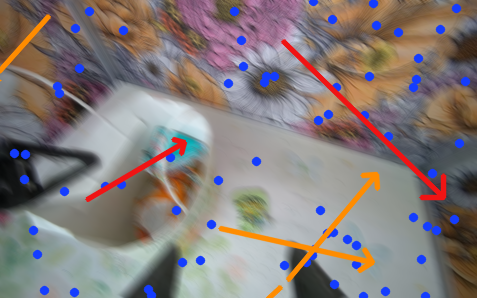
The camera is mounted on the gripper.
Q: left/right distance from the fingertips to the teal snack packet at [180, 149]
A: 8.6 centimeters left.
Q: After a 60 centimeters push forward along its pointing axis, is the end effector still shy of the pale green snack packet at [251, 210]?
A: No.
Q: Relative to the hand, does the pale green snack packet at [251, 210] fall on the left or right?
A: Right.
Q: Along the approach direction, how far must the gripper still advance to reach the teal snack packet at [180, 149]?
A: Approximately 19.7 centimeters.
